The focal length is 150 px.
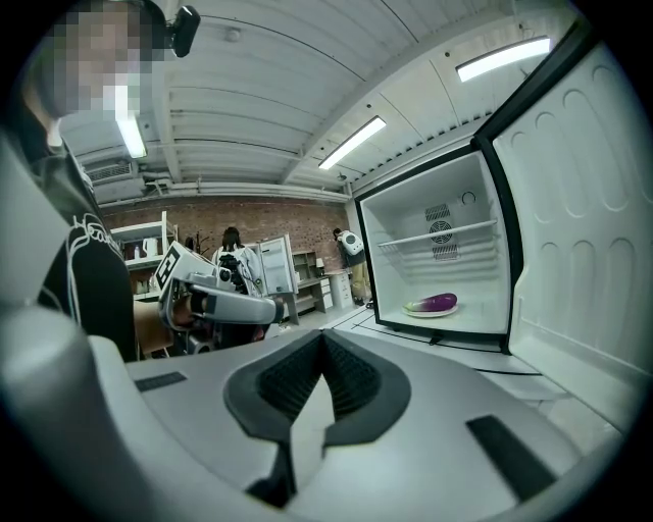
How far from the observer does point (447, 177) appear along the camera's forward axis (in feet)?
1.07

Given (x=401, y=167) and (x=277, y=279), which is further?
(x=401, y=167)

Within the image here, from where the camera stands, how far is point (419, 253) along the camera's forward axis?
1.800 ft

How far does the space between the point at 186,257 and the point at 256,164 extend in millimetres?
2836

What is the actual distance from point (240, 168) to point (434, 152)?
11.491ft

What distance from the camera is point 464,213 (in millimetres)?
400

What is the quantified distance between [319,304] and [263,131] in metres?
3.00

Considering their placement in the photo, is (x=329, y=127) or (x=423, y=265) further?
(x=329, y=127)

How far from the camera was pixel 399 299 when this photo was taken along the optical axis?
560 millimetres

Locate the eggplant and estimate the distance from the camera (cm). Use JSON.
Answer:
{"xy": [438, 303], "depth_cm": 39.4}

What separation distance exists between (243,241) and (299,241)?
1110 millimetres

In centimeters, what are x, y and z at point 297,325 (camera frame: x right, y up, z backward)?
(-48.7, -117.9, -243.7)

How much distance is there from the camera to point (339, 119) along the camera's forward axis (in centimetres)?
148.1

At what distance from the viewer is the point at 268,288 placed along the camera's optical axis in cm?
207.8

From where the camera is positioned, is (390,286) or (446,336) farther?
(390,286)

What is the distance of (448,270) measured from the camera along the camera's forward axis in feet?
1.54

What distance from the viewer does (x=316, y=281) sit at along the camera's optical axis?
2.81m

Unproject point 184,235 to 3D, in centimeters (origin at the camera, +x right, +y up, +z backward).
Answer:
(-222.4, 32.4, -189.6)
